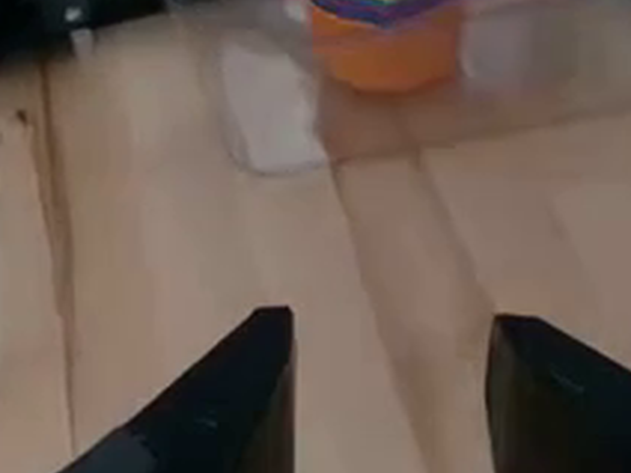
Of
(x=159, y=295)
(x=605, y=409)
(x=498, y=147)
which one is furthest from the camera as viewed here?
(x=498, y=147)

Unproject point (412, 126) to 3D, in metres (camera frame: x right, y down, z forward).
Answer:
(0.049, -0.057, 0.492)

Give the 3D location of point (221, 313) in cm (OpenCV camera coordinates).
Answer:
(-4.2, 3.4, 43.4)

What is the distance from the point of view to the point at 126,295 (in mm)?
446

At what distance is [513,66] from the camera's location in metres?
0.510

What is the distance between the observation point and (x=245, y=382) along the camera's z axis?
8.4cm

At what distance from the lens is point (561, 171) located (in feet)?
1.523

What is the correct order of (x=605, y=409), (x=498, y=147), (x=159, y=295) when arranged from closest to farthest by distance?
(x=605, y=409) < (x=159, y=295) < (x=498, y=147)

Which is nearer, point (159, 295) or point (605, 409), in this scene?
point (605, 409)

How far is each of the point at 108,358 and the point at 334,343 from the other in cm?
10.0

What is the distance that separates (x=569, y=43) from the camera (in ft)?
1.696

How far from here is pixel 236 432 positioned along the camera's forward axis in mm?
74

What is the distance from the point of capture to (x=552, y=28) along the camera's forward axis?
521 millimetres

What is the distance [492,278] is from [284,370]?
34.8 centimetres

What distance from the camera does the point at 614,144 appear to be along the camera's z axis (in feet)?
1.547

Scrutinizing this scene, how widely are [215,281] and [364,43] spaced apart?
0.138 metres

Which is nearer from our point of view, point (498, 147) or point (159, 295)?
point (159, 295)

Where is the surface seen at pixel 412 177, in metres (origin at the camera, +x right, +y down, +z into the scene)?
(0.047, -0.029, 0.472)

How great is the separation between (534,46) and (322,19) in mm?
119

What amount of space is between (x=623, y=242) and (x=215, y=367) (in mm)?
375

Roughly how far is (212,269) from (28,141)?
5.75 inches

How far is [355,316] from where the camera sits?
0.424 metres
